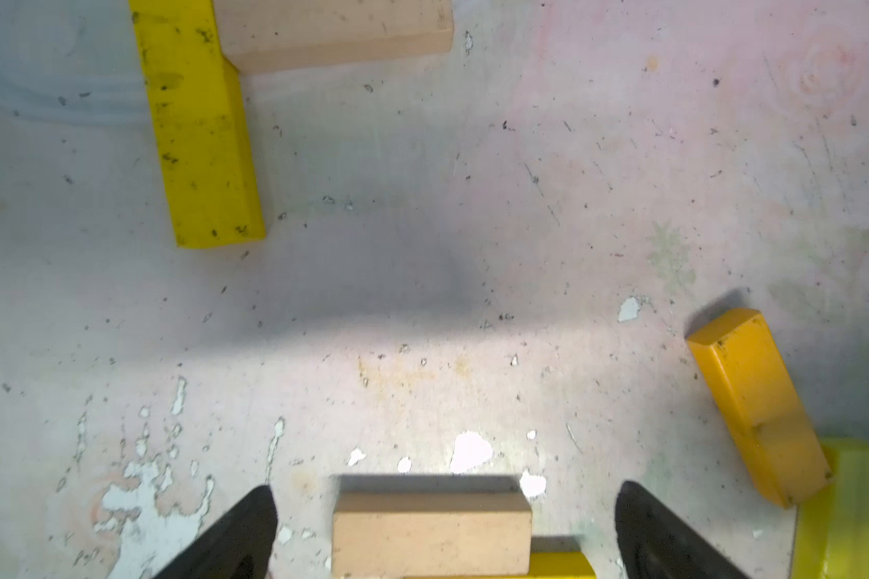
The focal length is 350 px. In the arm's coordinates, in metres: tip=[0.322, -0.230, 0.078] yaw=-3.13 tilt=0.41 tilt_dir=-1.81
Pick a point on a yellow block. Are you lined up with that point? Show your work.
Yellow block: at (189, 79)
Spot straight below the gripper: (430, 396)
Gap right in the image ≈ -0.089 m
Gap up in the image ≈ 0.122 m
Image right, in the arm's axes = (cos(yaw), sin(yaw)) = (cos(-3.13), sin(-3.13)) = (-1.000, -0.012)
Image up, in the arm's axes = (-sin(yaw), cos(yaw)) = (0.012, -1.000)
Move = gap right × image right + gap up × image up = -0.089 × (-1.000, -0.012) + 0.122 × (0.012, -1.000) = (0.090, -0.121) m
New position = tip + move = (0.322, -0.230) + (0.090, -0.121) = (0.412, -0.351) m
Length of the move = √(0.090² + (-0.121)²) = 0.151 m
Lined up (within 0.02 m)? 0.151 ≥ 0.02, so no
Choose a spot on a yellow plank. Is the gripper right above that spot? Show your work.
Yellow plank: at (840, 519)
Spot straight below the gripper: (430, 396)
Gap right in the image ≈ 0.201 m
Gap up in the image ≈ -0.061 m
Image right, in the arm's axes = (cos(yaw), sin(yaw)) = (cos(-3.13), sin(-3.13)) = (-1.000, -0.012)
Image up, in the arm's axes = (-sin(yaw), cos(yaw)) = (0.012, -1.000)
Move = gap right × image right + gap up × image up = 0.201 × (-1.000, -0.012) + (-0.061) × (0.012, -1.000) = (-0.202, 0.059) m
New position = tip + move = (0.322, -0.230) + (-0.202, 0.059) = (0.120, -0.171) m
Length of the move = √((-0.202)² + 0.059²) = 0.210 m
Lined up (within 0.02 m)? 0.210 ≥ 0.02, so no
